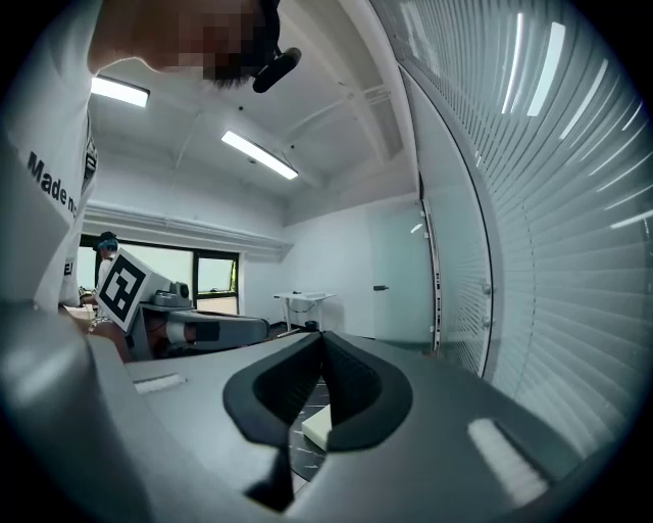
> Answer this for the image: pixel (x=301, y=327) closer to the camera than pixel (x=372, y=259)?
No.
> I'd like the distance from the camera to pixel (x=397, y=178). Give it in meters. Answer in a sentence.
The camera is 2.44 m from pixel (x=397, y=178).
> How far away from the viewer does pixel (x=299, y=136) sit (meters)? Tell me briefly.
Around 1.87 m.
> Estimate the distance from the camera to pixel (x=463, y=249). Give it in meters. Answer in a sentence.
It's about 0.57 m away.
> how far is it pixel (x=301, y=327) to pixel (x=372, y=259)
Give it in meters. Answer in a sentence.
It's about 2.24 m.
> What's farther from the viewpoint: pixel (x=248, y=120) or pixel (x=200, y=175)? Answer in a sentence.
That's pixel (x=200, y=175).
